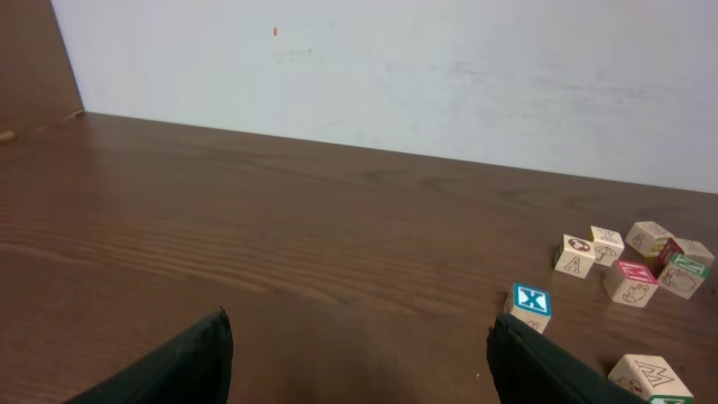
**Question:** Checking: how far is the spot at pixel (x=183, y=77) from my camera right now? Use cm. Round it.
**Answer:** Approximately 60 cm

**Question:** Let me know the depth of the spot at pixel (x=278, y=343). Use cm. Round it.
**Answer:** Approximately 28 cm

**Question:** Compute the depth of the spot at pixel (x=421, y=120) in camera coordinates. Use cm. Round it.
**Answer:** Approximately 59 cm

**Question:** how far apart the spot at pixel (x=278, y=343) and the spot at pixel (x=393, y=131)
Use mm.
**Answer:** Approximately 410 mm

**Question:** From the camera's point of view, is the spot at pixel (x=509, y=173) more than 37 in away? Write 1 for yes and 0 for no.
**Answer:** 0

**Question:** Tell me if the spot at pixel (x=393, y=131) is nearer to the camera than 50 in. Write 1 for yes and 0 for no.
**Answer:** 1

